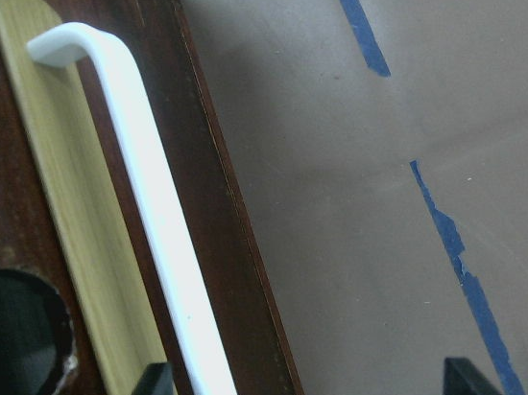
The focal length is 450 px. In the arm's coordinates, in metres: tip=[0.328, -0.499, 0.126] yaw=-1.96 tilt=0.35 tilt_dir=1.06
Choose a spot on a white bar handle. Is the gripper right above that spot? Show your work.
White bar handle: pixel (144, 220)
Going straight down, the gripper lands at: (362, 286)
Gap right in the picture ≈ -0.039 m
Gap up in the picture ≈ 0.058 m
Picture right, in the arm's axes = (cos(yaw), sin(yaw)) = (cos(-1.96), sin(-1.96)) = (-0.379, -0.925)
Picture up, in the arm's axes = (-sin(yaw), cos(yaw)) = (0.925, -0.379)
Move = gap right · picture right + gap up · picture up = -0.039 · (-0.379, -0.925) + 0.058 · (0.925, -0.379) = (0.068, 0.014) m
New position = tip + move = (0.328, -0.499) + (0.068, 0.014) = (0.396, -0.485) m
Length of the move = √(0.068² + 0.014²) = 0.069 m
Lined up (within 0.02 m)? 0.069 ≥ 0.02, so no
